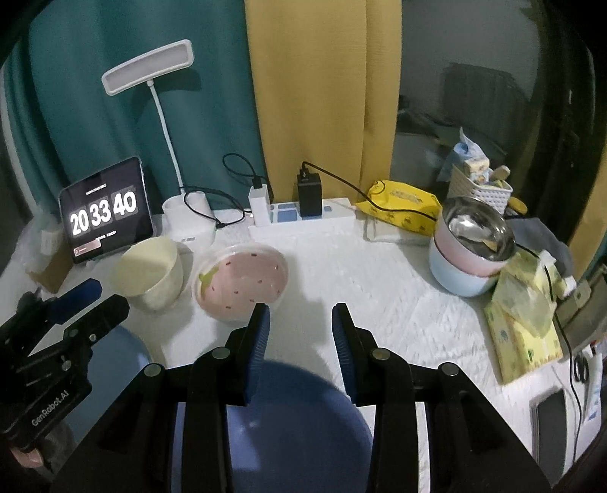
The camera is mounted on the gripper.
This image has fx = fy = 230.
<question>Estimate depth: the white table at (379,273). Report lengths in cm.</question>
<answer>The camera is separated from the white table at (379,273) by 32.7 centimeters.</answer>
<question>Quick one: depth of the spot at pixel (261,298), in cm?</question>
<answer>Relative to the camera, the spot at pixel (261,298) sits at a depth of 30.6 centimeters.</answer>
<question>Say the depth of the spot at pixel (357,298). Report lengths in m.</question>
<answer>The camera sees the spot at pixel (357,298) at a depth of 0.300 meters.</answer>
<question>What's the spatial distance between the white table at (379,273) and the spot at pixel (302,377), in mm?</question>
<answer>The estimated distance from the spot at pixel (302,377) to the white table at (379,273) is 212 millimeters.</answer>
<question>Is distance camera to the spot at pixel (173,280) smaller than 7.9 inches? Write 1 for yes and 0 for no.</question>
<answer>0</answer>
